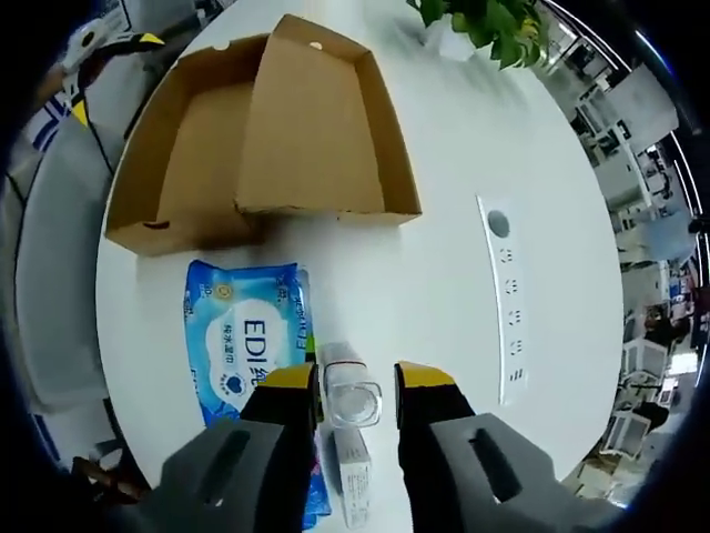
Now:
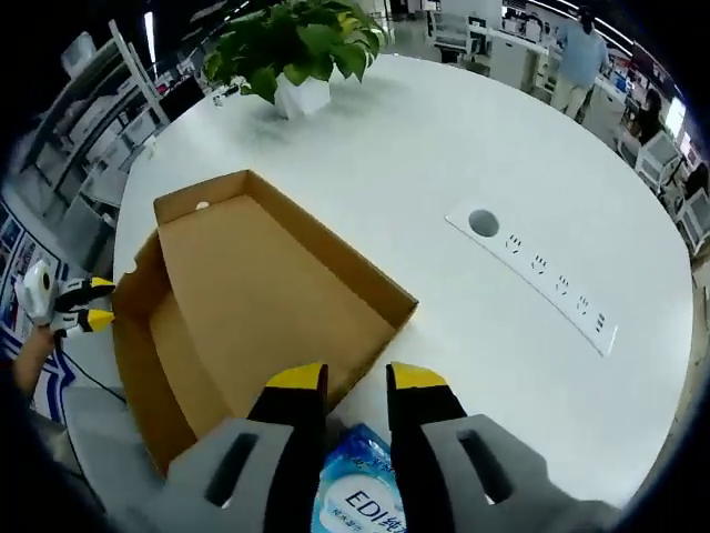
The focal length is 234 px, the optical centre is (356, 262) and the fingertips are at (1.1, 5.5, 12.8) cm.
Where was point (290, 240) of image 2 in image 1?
[364, 114]
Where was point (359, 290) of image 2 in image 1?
[383, 176]
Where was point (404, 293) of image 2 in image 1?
[418, 200]
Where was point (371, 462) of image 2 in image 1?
[292, 298]
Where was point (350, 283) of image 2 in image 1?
[383, 169]
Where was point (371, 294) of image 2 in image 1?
[392, 186]
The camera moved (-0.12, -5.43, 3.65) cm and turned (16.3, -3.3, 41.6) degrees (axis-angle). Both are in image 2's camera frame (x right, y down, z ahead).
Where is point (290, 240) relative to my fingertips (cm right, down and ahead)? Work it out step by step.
In image 1: (364, 114)
Lens distortion: too large to triangulate
Depth ≈ 26.3 cm
Right of the camera ≈ -7.7 cm
Down from the camera ≈ -2.6 cm
Offset = (right, down, depth) - fingertips = (-7.7, -2.6, 26.3) - (1.1, 5.5, 12.8) = (-8.8, -8.1, 13.5) cm
If I closed now, would that point be between the fingertips? no
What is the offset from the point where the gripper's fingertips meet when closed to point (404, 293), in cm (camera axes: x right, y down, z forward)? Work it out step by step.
In image 1: (418, 200)
Lens distortion: too large to triangulate
Depth ≈ 18.5 cm
Right of the camera = (x - centre x) × depth / focal length = (404 - 356) × 18.5 / 234 = 3.8 cm
Down from the camera = (y - centre y) × depth / focal length = (293 - 262) × 18.5 / 234 = 2.5 cm
Offset = (right, down, depth) - fingertips = (3.8, 2.5, 18.5) - (1.1, 5.5, 12.8) = (2.7, -3.0, 5.7) cm
If I closed now, would that point be between the fingertips? no
